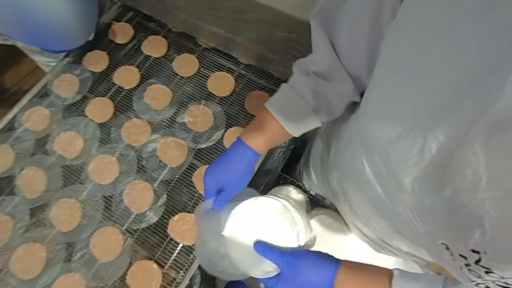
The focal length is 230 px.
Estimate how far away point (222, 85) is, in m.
0.601
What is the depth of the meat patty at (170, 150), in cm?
55.7
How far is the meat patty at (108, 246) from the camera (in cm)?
49.6
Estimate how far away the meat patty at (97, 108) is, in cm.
60.0
